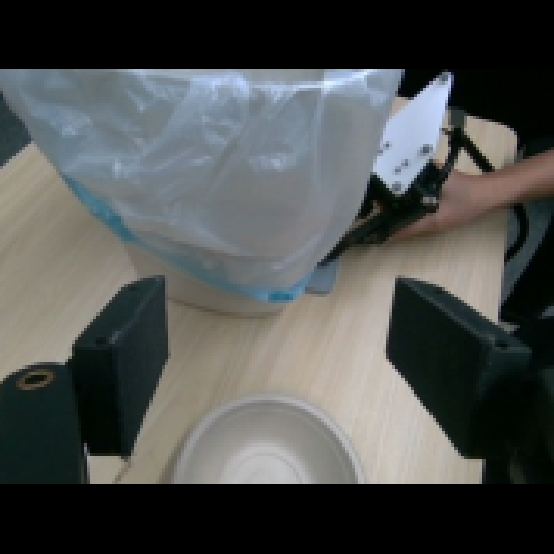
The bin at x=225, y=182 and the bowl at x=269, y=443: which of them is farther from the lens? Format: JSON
{"estimate": "bowl"}

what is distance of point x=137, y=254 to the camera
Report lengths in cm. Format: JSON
{"estimate_cm": 31.3}

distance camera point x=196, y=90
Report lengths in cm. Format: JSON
{"estimate_cm": 15.9}

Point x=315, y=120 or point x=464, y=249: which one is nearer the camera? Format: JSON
{"estimate": "point x=315, y=120"}

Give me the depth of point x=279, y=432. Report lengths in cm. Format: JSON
{"estimate_cm": 30.1}

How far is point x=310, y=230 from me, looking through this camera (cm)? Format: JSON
{"estimate_cm": 25.1}

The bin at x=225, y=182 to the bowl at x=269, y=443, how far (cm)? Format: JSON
{"estimate_cm": 22.1}

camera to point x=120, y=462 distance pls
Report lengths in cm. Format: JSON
{"estimate_cm": 29.0}

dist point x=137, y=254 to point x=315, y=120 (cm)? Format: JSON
{"estimate_cm": 20.4}

